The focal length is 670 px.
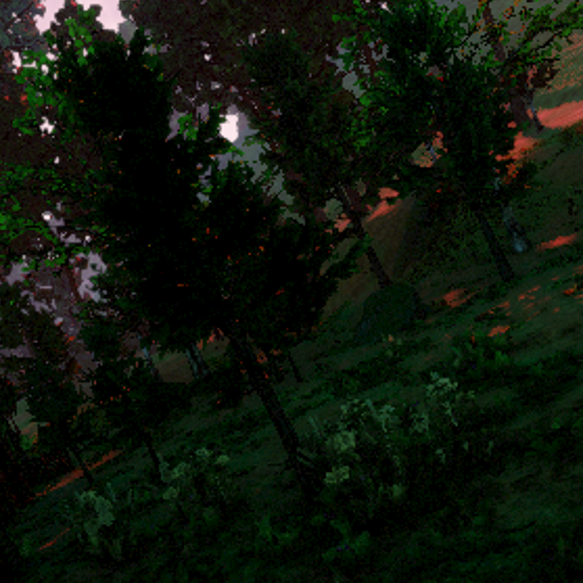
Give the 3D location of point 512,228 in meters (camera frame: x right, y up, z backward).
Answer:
(8.60, 2.21, -26.74)

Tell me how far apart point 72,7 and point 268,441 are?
192ft

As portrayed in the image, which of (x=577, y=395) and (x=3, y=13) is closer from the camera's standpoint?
(x=577, y=395)

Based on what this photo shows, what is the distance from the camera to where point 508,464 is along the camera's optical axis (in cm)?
661

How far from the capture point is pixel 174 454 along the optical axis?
56.7 feet

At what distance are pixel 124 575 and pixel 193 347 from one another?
60.7ft

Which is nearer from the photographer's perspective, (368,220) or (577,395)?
(577,395)

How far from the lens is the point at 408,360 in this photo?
1573cm

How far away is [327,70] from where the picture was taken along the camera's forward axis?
56.2 meters

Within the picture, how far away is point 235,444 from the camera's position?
49.0 feet

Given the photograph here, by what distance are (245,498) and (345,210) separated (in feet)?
83.7

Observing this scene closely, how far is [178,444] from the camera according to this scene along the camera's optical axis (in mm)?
18918

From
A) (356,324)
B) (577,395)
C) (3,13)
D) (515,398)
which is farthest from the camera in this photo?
(3,13)

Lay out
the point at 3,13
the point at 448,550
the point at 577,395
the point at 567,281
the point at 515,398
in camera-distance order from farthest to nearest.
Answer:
1. the point at 3,13
2. the point at 567,281
3. the point at 515,398
4. the point at 577,395
5. the point at 448,550

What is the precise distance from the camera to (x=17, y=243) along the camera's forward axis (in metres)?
58.4

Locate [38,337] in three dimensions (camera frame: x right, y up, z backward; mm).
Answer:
(-15371, -3044, -40506)

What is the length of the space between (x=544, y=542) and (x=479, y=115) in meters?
17.2

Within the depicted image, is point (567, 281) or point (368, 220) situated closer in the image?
point (567, 281)

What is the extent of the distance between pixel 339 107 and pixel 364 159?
3280 mm

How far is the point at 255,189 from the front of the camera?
8.72 m

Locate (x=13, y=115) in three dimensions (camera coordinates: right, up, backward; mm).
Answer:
(-23652, 14360, -59542)

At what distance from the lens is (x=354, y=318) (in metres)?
26.6

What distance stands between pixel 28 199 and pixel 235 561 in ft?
187
